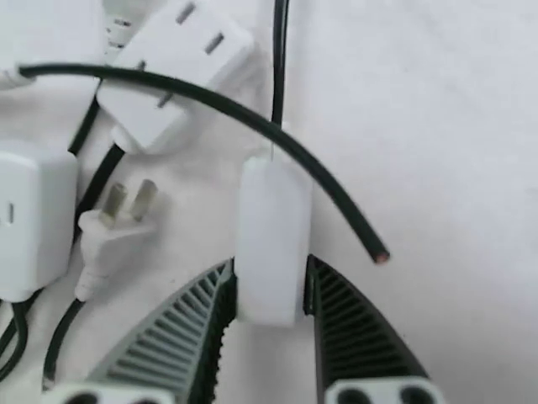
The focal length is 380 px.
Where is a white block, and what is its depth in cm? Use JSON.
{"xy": [34, 219], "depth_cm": 13.2}
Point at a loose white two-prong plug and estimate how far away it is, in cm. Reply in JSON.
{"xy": [113, 225], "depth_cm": 13.1}
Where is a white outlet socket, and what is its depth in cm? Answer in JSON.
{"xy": [271, 236], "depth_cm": 11.5}
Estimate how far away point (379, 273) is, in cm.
13.1
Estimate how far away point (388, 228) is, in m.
0.127
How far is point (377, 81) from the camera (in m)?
0.116
